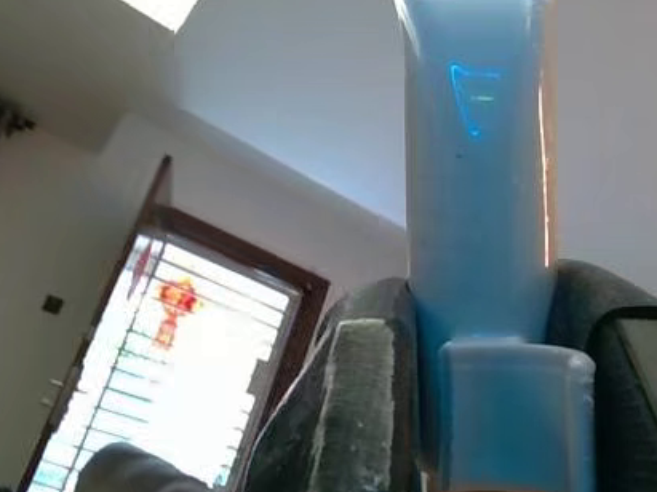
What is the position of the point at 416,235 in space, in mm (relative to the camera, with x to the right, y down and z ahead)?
(13, -2, 97)

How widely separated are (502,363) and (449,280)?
0.66 inches

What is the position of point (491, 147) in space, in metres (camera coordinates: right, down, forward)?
(0.023, -0.014, 0.093)

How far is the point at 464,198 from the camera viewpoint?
9.2 centimetres

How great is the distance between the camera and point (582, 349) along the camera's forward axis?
0.247 feet

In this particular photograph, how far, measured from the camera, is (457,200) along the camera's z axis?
0.092 meters

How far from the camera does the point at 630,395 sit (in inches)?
2.54

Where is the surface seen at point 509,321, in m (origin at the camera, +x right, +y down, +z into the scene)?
(0.025, 0.010, 0.087)

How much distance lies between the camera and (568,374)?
7.2cm

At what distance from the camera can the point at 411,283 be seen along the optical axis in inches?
3.75

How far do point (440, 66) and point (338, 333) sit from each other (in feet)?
0.144

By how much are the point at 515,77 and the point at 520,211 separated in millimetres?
20

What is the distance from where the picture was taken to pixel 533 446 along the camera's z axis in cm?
7.4

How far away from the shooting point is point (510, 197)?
0.298 ft

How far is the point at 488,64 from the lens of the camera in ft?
0.310
